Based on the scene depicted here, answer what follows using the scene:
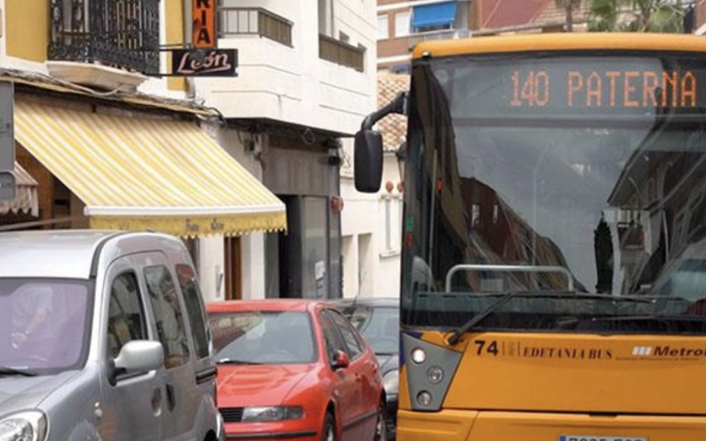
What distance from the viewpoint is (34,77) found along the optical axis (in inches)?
869

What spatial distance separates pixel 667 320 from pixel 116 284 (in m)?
3.78

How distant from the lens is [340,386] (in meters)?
15.8

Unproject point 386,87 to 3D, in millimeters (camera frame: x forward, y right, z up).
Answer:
(61067, 1085, 4294)

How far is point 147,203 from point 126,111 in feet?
10.9

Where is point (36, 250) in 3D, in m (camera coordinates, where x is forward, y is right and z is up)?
(10.81, -1.81, -0.17)

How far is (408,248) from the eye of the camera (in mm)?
12808

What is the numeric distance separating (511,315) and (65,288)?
3.34 m

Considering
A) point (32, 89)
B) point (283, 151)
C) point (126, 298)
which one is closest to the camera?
point (126, 298)

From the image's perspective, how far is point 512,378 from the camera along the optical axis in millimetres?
12604

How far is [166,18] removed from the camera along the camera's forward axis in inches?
1113

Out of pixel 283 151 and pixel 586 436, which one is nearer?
pixel 586 436

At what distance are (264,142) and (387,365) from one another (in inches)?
500

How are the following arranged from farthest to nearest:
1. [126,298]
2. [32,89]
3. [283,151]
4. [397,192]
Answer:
[397,192] → [283,151] → [32,89] → [126,298]

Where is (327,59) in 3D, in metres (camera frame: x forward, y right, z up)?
(34.88, -0.47, 2.96)

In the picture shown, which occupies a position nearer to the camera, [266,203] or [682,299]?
[682,299]

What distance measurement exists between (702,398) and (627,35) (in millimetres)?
2532

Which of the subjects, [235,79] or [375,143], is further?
[235,79]

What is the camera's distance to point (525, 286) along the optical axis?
494 inches

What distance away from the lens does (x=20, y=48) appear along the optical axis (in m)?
22.3

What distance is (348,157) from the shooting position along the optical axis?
41.4 meters

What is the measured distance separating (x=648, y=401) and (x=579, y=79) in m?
2.23

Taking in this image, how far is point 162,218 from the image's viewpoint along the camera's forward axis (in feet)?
75.2
